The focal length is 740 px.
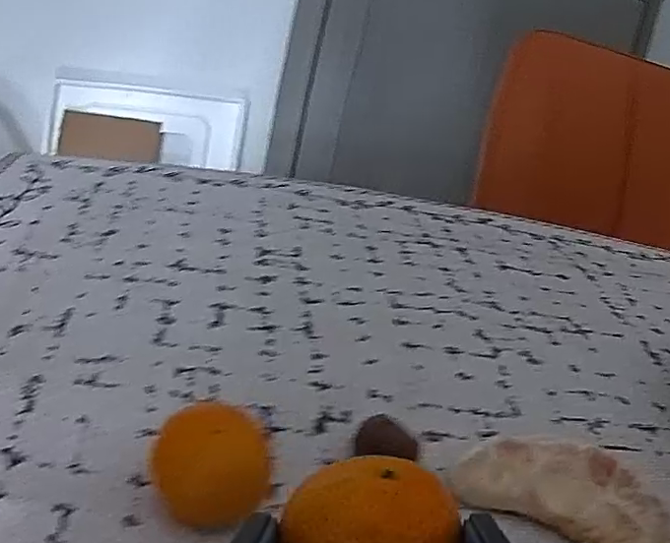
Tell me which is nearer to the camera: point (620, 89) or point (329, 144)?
point (620, 89)

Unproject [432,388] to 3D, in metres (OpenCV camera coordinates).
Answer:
(0.042, 0.050, 0.312)

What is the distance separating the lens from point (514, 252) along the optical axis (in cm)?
49.4

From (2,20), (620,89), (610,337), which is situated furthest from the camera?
(2,20)

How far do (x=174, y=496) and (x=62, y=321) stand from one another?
131mm

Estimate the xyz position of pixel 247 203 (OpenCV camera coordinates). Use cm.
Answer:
(-5.8, -4.6, 48.3)

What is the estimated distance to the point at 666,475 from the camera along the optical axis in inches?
11.24

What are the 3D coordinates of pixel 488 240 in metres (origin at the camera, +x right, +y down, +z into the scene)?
(0.107, -0.023, 0.510)

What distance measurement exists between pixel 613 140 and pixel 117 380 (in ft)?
2.463

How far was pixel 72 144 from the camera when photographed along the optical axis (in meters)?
1.624

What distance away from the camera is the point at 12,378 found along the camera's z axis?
25.7 centimetres

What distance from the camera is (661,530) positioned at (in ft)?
0.755

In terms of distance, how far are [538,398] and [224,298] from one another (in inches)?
6.11

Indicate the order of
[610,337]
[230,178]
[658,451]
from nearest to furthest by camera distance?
1. [658,451]
2. [610,337]
3. [230,178]

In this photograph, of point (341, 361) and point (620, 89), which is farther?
point (620, 89)

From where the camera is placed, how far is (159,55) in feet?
5.366

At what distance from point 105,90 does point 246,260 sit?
1380 mm

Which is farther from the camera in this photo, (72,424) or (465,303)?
(465,303)

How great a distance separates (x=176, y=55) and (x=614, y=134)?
1.109 metres

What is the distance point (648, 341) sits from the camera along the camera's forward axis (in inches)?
15.95

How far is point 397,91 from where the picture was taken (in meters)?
1.717

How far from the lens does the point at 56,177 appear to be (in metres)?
0.466

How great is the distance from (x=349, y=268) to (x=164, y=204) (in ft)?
0.428
